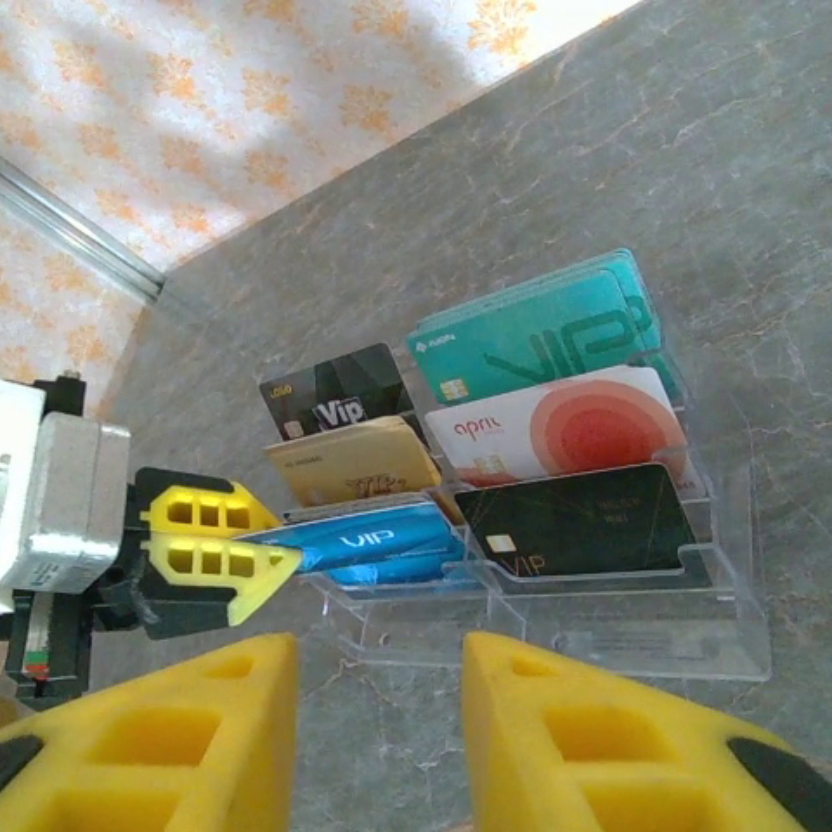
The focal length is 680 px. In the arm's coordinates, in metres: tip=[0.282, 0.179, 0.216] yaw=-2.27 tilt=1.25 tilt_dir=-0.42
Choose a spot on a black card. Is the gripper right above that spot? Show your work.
Black card: at (617, 519)
Going straight down, the gripper lands: below the image
Error right in the image ~ -0.011 m
Error up in the image ~ 0.093 m
Image right, in the arm's axes = (cos(yaw), sin(yaw)) = (cos(-2.27), sin(-2.27)) = (-0.644, -0.765)
Image up, in the arm's axes = (-sin(yaw), cos(yaw)) = (0.765, -0.644)
Move = error right * image right + error up * image up = -0.011 * (-0.644, -0.765) + 0.093 * (0.765, -0.644) = (0.078, -0.051) m
Goal = tip + move = (0.282, 0.179) + (0.078, -0.051) = (0.360, 0.128) m
Distance to move = sqrt(0.078**2 + (-0.051)**2) = 0.093 m
Lined up (within 0.02 m)? 0.093 >= 0.02, so no
